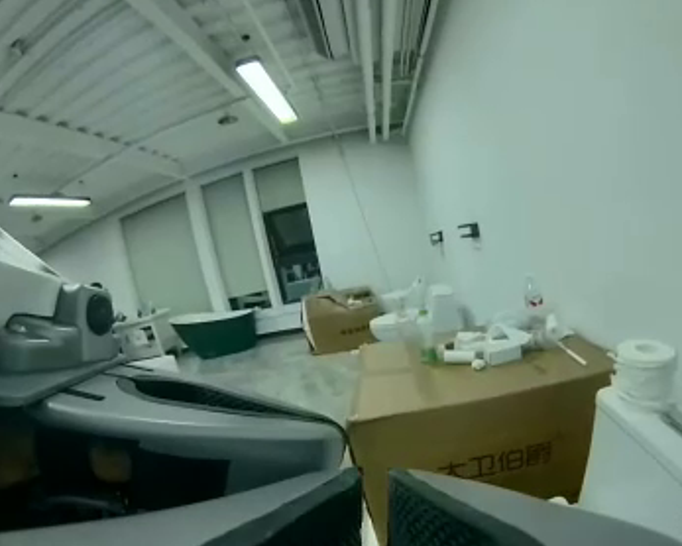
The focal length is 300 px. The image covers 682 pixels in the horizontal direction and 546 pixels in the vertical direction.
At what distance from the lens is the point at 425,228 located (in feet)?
12.197

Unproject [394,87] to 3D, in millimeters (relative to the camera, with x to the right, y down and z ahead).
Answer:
(472, -1811, 2682)

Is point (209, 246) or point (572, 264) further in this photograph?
point (209, 246)

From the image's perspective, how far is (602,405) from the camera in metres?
0.388

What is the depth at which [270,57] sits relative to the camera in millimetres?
2238

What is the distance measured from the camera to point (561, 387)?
59.6cm

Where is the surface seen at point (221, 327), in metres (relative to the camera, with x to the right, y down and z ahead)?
(-1.574, 0.669, 3.722)

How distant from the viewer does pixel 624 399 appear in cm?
34.1

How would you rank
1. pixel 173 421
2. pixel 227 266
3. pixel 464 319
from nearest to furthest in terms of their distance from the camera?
pixel 173 421, pixel 464 319, pixel 227 266

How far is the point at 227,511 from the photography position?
6.4cm

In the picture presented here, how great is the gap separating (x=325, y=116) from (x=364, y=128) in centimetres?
53.7

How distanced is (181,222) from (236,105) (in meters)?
2.221

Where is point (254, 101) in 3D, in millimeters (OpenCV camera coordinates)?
(-819, -1622, 2645)

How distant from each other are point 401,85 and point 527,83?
2046 mm

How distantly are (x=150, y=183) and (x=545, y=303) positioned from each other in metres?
4.985

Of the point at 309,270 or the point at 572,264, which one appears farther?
the point at 309,270

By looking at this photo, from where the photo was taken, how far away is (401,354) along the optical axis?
1042mm

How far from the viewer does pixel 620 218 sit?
0.590 meters

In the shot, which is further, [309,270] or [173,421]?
[309,270]

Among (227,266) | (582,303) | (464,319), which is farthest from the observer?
(227,266)

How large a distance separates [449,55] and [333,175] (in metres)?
2.433

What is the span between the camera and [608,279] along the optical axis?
66.1 centimetres

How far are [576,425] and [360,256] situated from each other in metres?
3.373
